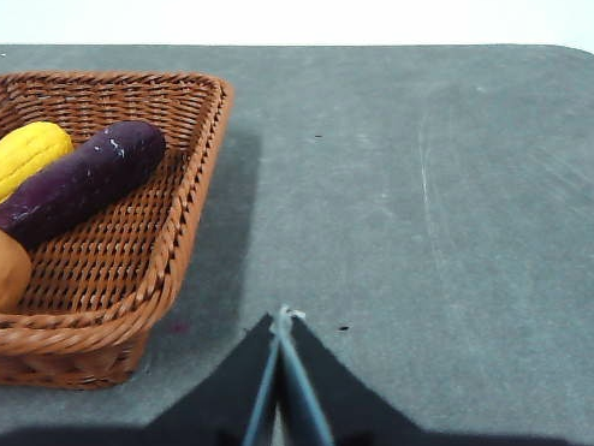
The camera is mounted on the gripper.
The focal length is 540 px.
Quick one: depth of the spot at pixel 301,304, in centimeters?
30.8 centimeters.
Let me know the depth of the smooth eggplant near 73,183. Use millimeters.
322 millimeters.
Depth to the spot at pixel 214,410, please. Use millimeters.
83 millimeters.
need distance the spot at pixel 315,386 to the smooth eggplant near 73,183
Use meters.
0.273 meters.
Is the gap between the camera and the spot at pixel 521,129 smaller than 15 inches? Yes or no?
No.
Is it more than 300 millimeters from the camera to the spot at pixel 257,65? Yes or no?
Yes.
